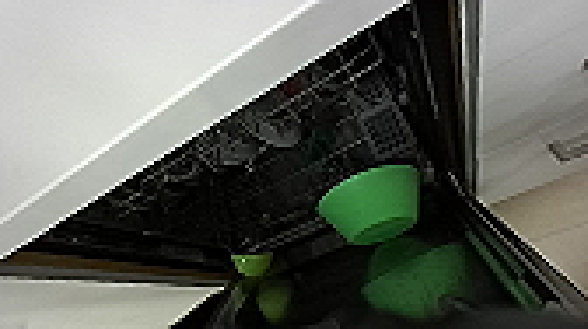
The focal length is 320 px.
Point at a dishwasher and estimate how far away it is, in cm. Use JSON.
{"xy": [369, 110], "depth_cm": 65.2}
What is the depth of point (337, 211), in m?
0.59
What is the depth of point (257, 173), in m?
0.96
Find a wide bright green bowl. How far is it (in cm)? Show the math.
Position in the image: (369, 204)
Edges: (332, 222), (419, 187)
Apparent span = sqrt((419 - 332)^2 + (222 - 187)^2) = 94 px
True span ≈ 17.2 cm
Depth = focal length * true span / apparent span = 320 * 17.2 / 94 = 58.6 cm
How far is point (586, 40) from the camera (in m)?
0.30
